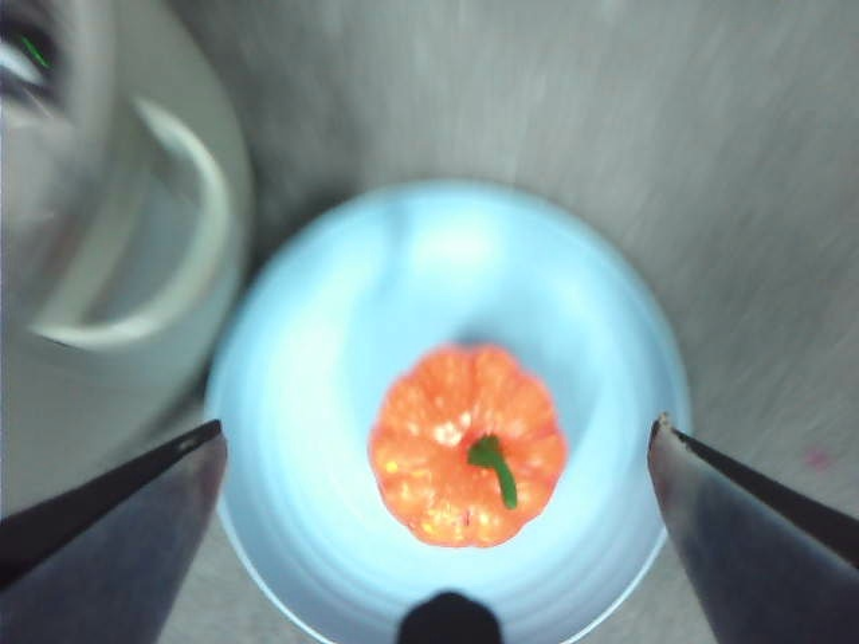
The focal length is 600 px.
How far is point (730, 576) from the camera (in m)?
0.103
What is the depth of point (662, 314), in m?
0.284
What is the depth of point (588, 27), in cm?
31.3
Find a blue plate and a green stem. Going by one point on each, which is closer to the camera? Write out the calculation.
Blue plate: at (410, 269), depth ≈ 28.9 cm
Green stem: at (485, 455), depth ≈ 21.5 cm
Compare the depths: 21.5 < 28.9
Closer to the camera: green stem
